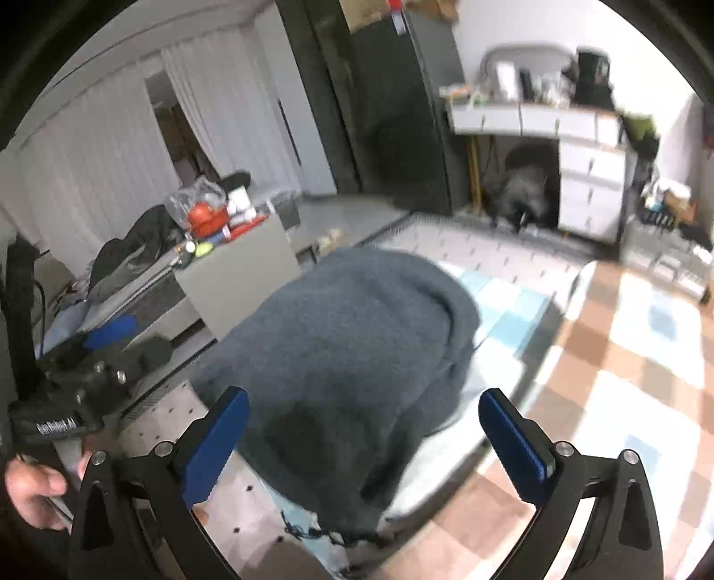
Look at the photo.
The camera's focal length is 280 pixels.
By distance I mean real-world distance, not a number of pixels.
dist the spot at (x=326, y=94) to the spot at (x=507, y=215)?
about 1.47 m

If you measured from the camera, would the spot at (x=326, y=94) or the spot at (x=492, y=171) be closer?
the spot at (x=492, y=171)

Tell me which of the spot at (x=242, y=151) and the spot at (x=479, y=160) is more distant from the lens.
the spot at (x=242, y=151)

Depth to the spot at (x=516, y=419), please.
about 0.08 m

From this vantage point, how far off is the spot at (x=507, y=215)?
about 1.31 m

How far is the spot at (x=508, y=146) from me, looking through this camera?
about 1.12 m

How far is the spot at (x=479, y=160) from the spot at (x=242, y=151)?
about 1.86 m

